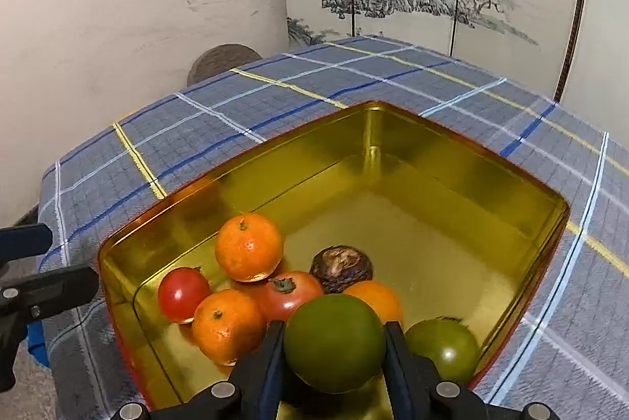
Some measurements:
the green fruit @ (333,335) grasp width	0.035 m
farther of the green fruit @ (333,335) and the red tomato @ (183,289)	the red tomato
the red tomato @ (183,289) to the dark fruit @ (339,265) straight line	0.084 m
